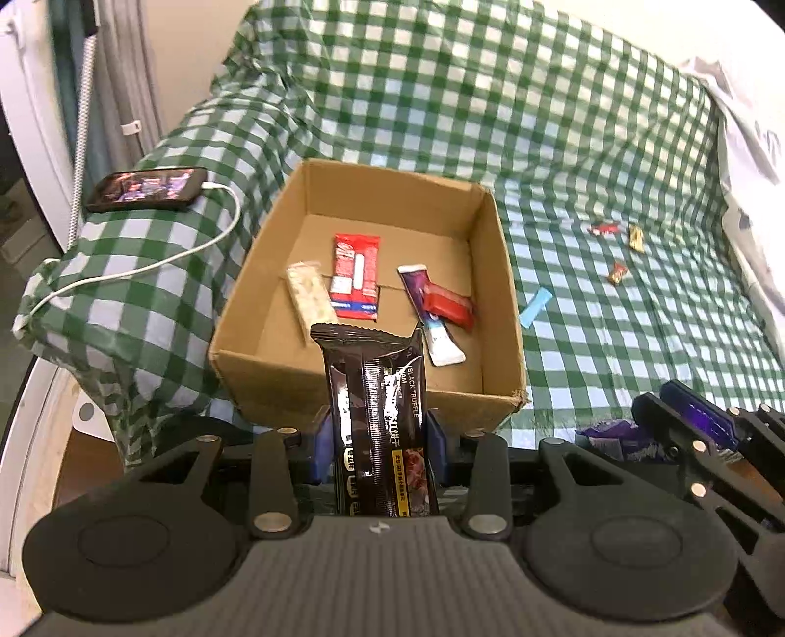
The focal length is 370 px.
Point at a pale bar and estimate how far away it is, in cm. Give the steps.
Location: (309, 294)
Opposite edges: (292, 305), (328, 293)
Apparent span = sqrt((328 - 292)^2 + (305 - 293)^2) = 38 px
True span ≈ 4.4 cm
Distance from the camera = focal length * true span / apparent span = 370 * 4.4 / 38 = 42.8 cm
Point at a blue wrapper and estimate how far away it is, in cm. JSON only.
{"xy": [536, 306], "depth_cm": 52.2}
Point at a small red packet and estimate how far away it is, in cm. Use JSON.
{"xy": [449, 306], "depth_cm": 44.4}
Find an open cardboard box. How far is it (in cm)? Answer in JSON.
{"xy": [501, 275], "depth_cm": 40.2}
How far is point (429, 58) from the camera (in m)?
0.582
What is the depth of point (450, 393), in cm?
28.3
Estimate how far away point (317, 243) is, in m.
0.508
